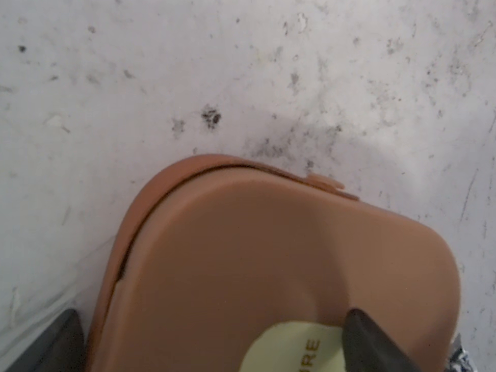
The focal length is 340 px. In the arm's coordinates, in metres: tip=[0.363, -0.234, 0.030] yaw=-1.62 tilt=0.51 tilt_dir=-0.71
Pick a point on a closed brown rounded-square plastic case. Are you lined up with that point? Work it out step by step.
Closed brown rounded-square plastic case: at (264, 283)
Where the gripper would land: (217, 330)
Gap right in the image: about 0.009 m
Gap up in the image: about 0.017 m
Image right, in the arm's axes = (cos(yaw), sin(yaw)) = (cos(-1.62), sin(-1.62)) = (-0.049, -0.999)
Image up, in the arm's axes = (-sin(yaw), cos(yaw)) = (0.999, -0.049)
Move = gap right * image right + gap up * image up = 0.009 * (-0.049, -0.999) + 0.017 * (0.999, -0.049) = (0.017, -0.010) m
New position = tip + move = (0.363, -0.234) + (0.017, -0.010) = (0.380, -0.244) m
Distance to move = sqrt(0.017^2 + (-0.010)^2) = 0.01972 m
Lined up (within 0.02 m)? 0.01972 < 0.02, so yes
